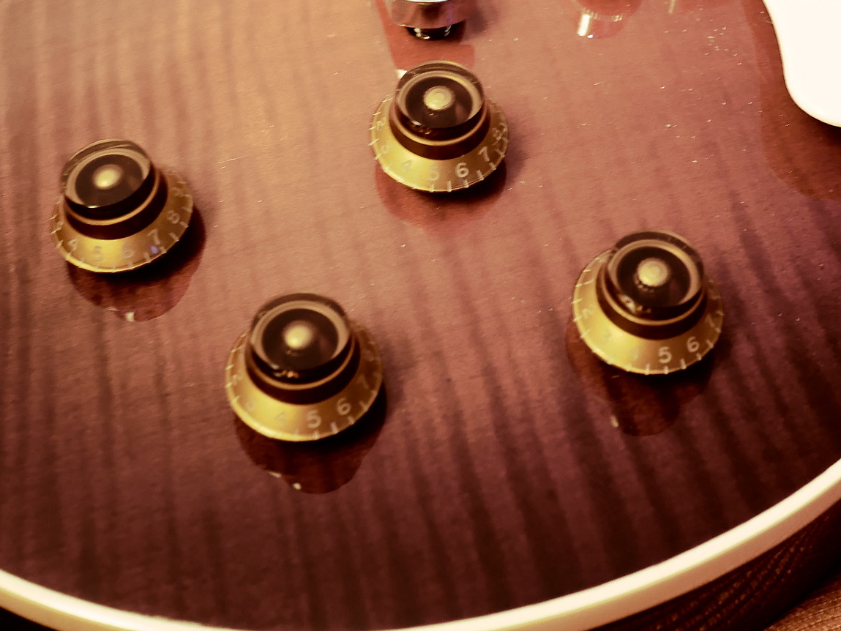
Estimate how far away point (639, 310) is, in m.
0.199
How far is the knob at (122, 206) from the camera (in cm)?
22.2
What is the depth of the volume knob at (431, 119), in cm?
22.5
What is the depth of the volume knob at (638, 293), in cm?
20.6
